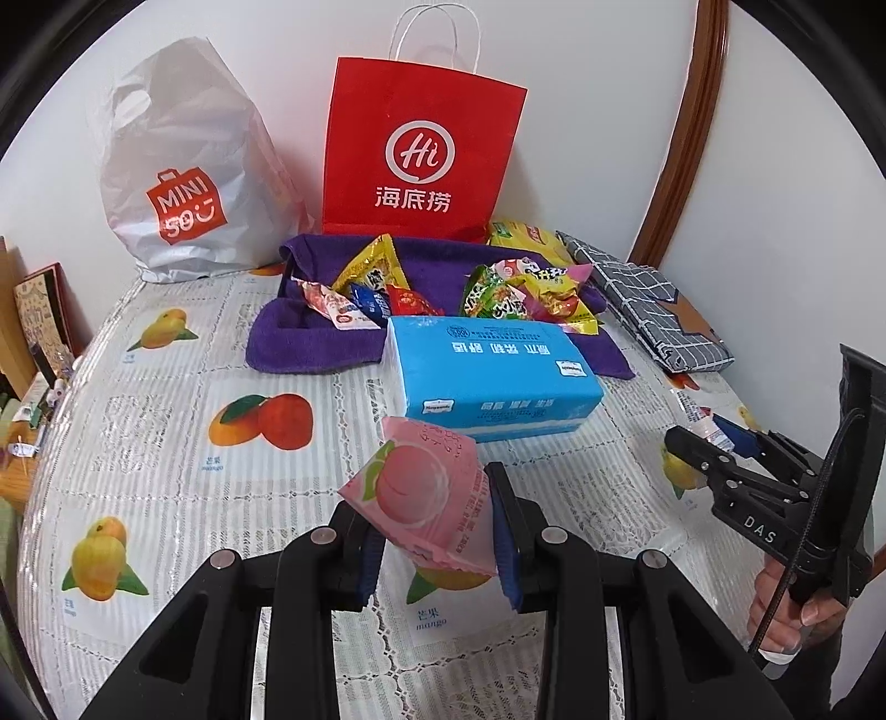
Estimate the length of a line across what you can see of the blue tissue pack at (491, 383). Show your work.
Actual size ~ 9.2 cm
Edges: (488, 441), (495, 319)
Size in pixels = sqrt((495 - 488)**2 + (441 - 319)**2) = 122 px
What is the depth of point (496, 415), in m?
0.224
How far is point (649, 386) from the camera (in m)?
0.351
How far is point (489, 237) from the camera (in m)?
0.462
